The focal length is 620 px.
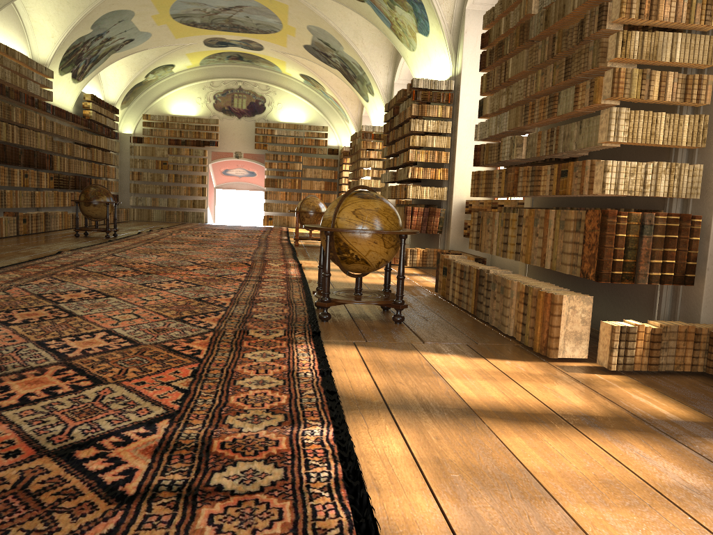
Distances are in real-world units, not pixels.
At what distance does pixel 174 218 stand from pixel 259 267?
1848 cm

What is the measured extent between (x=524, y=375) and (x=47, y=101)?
1888cm

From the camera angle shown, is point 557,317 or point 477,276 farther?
point 477,276

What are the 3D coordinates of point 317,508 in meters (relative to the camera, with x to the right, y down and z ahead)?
(-0.15, 0.91, 2.45)

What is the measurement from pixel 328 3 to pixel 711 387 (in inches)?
644

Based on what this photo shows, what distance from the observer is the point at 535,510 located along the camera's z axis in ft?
8.45

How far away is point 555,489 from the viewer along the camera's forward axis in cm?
278

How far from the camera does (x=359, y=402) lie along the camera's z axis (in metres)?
3.87

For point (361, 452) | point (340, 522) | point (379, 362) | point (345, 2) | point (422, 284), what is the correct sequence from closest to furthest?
point (340, 522) < point (361, 452) < point (379, 362) < point (422, 284) < point (345, 2)

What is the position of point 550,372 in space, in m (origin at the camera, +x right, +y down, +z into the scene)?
(1.52, 0.72, 4.84)

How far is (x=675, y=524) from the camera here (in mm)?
2524

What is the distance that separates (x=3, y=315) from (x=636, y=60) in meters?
6.02

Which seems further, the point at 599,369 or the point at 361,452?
the point at 599,369

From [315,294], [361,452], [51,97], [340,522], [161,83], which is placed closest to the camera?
[340,522]

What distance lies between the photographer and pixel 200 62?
2802 cm

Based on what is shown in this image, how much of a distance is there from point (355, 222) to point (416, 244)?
9.52 meters

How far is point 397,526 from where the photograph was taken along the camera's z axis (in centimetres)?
239

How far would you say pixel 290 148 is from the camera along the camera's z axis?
28919 millimetres

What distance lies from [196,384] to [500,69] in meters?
5.64

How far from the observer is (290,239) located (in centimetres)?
2028

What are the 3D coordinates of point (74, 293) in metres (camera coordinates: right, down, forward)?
(-3.33, 0.16, 7.27)

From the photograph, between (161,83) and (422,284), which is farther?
(161,83)

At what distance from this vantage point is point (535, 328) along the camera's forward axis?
5474 mm
